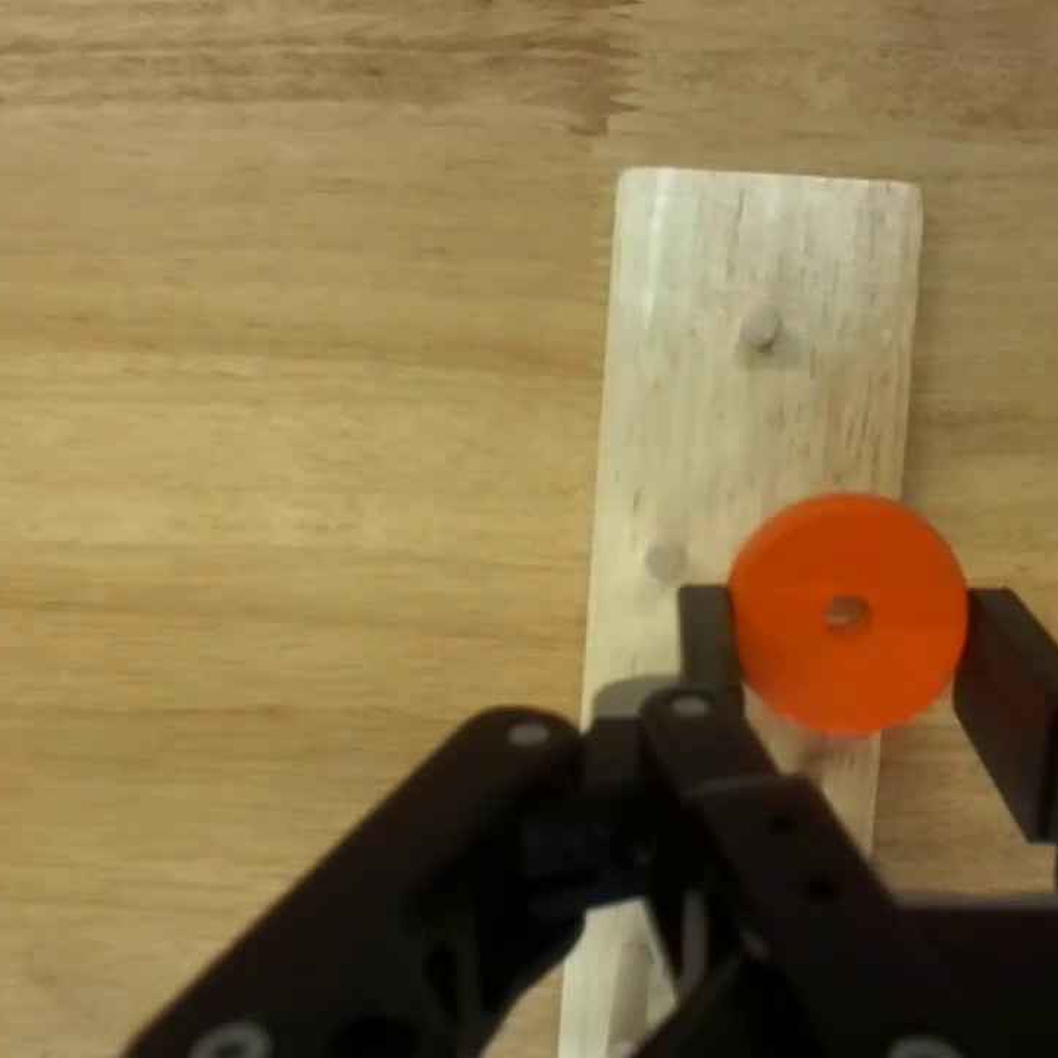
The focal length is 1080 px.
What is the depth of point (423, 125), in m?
0.198
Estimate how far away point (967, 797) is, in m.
0.204
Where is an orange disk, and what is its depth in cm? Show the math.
Location: (844, 575)
Edges: (833, 495), (869, 732)
Size in the image = sqrt((869 - 833)^2 + (732 - 495)^2) = 240 px
Actual size: about 3.6 cm
Depth = focal length * actual size / size in the image = 1080 * 3.6 / 240 = 16.2 cm
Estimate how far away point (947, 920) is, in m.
0.093
